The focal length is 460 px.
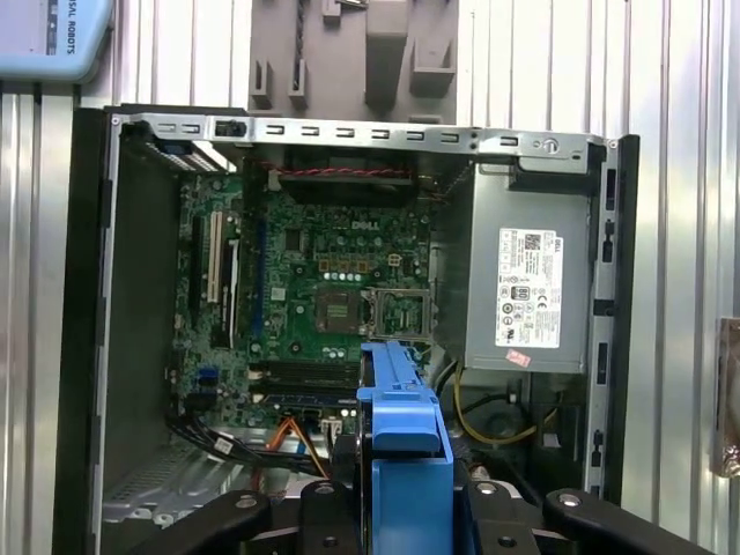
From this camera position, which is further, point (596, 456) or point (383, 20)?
point (383, 20)

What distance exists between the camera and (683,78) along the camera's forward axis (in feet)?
1.526

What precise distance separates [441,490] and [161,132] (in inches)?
10.56

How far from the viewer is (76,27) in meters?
0.429

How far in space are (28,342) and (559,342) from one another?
1.635 ft

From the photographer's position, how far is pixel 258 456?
1.246 feet

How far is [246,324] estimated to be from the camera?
0.397 m

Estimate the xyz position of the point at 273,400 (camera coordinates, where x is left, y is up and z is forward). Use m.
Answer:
(0.088, -0.111, 0.430)

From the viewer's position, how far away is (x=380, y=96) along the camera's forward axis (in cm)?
43.6

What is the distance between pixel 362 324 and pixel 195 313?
15.9 centimetres

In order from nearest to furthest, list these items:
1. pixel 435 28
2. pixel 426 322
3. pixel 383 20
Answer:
pixel 383 20
pixel 426 322
pixel 435 28

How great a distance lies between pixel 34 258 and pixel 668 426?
0.670 m

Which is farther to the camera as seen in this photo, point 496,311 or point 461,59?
point 461,59

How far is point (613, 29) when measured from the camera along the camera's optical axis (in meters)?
0.466

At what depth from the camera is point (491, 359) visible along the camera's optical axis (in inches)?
11.85

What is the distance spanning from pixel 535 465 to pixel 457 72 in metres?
0.389

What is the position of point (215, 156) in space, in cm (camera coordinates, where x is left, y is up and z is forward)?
(12.7, 10.6, 38.4)

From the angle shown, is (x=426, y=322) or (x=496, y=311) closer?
(x=496, y=311)

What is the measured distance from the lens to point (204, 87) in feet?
1.522

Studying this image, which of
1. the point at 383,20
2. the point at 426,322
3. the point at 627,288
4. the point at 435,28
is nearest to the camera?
the point at 627,288

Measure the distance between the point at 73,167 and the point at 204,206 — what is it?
16.0cm

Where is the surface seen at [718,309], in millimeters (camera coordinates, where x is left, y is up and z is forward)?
(-359, -27, 463)

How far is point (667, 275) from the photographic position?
0.463 meters
